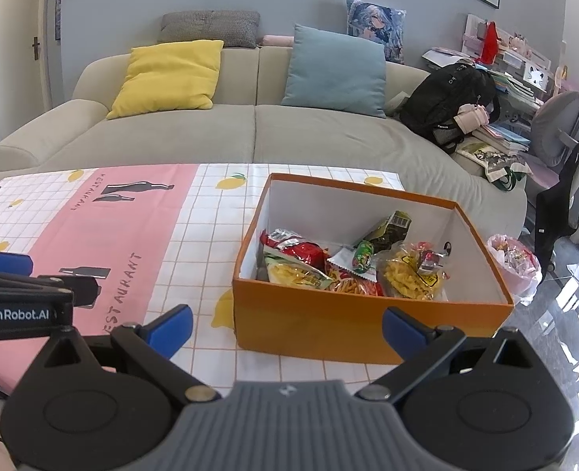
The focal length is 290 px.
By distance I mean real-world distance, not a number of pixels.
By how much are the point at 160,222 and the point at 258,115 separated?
0.70 metres

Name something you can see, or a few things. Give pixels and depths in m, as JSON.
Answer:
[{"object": "dark green packet", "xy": [392, 228], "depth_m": 0.408}, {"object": "snack packets", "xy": [356, 272], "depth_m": 0.337}, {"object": "orange cardboard box", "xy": [333, 323], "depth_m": 0.265}, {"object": "pink plastic bag", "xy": [514, 264], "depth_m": 0.735}]

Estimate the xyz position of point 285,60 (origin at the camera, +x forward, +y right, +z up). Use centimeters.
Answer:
(119.3, -1.8, 80.3)

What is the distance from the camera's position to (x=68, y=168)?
2.146ft

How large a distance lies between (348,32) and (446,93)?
62.7cm

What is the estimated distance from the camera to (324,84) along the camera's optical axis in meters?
1.12

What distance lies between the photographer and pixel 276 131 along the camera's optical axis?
89.4 cm

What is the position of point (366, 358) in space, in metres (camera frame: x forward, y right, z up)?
(0.299, 0.085, -0.134)

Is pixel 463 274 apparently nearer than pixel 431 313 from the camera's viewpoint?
No

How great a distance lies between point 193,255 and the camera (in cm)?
43.0

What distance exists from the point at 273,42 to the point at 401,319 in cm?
149.4

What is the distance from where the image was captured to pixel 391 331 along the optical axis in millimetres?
118

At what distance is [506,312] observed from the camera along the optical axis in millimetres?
250

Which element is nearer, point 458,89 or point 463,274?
point 463,274

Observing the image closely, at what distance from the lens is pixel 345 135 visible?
2.885 ft

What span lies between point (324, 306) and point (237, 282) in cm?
7.8

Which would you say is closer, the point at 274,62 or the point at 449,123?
the point at 449,123

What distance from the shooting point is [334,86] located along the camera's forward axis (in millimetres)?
1121
